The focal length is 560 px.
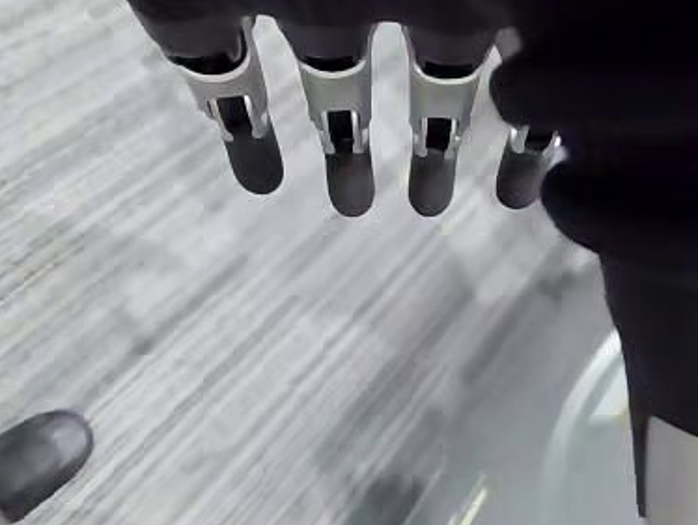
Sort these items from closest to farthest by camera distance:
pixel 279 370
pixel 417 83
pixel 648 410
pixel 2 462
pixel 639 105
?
pixel 639 105
pixel 648 410
pixel 417 83
pixel 2 462
pixel 279 370

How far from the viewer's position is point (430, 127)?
150 mm

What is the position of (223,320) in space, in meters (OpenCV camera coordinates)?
(-0.131, 0.063, 0.634)

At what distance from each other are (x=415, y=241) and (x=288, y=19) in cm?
64.3

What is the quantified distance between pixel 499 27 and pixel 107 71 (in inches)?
27.07

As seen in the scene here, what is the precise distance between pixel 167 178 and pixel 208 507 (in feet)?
1.13

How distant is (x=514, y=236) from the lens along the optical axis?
2.563 feet

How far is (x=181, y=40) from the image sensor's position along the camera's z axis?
0.12m

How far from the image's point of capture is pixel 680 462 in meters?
0.07

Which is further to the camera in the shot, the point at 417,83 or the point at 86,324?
the point at 86,324

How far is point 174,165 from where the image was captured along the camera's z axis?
2.198 ft

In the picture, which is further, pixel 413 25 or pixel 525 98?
pixel 413 25

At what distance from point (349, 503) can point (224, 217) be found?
34.4cm

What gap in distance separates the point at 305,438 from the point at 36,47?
496 millimetres

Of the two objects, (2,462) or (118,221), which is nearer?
(2,462)

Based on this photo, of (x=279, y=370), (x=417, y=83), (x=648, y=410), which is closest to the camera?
(x=648, y=410)

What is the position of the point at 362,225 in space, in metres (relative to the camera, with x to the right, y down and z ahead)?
(0.019, -0.046, 0.717)

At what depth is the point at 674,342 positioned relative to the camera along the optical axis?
0.194 ft

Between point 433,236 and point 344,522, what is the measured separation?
36.2cm

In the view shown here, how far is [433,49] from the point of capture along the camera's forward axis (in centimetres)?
11.1

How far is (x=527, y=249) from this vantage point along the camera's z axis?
0.78 metres

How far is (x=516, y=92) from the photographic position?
0.06 meters

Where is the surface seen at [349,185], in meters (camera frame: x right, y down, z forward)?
(0.001, -0.024, 0.179)
